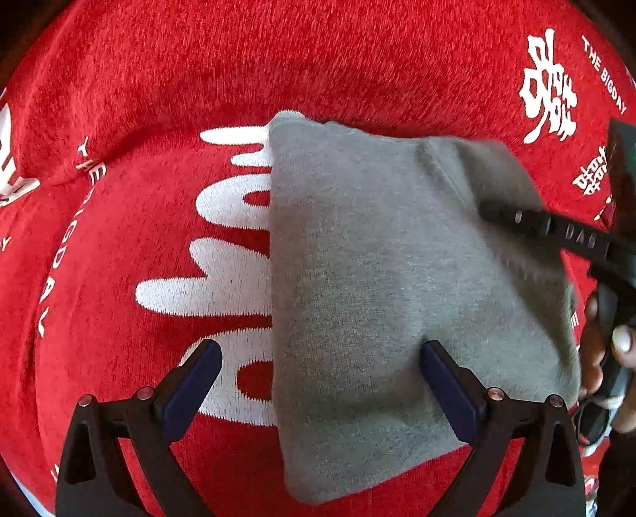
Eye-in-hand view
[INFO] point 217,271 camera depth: 159 mm
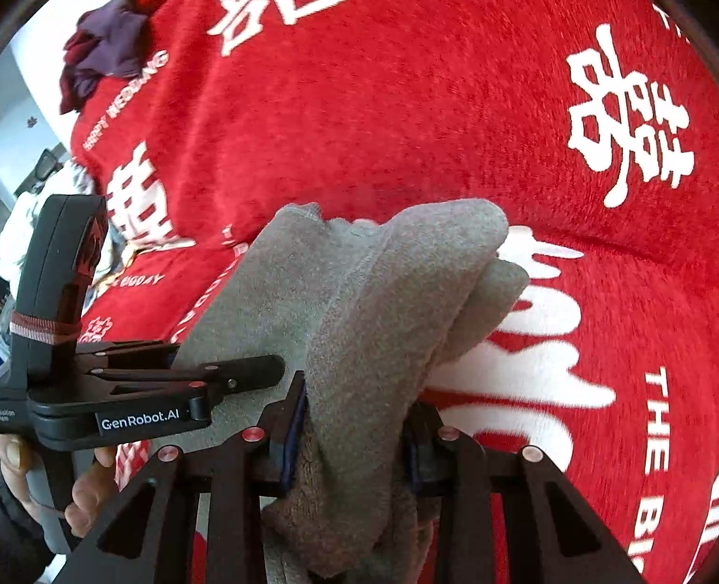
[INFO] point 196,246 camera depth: 547 mm
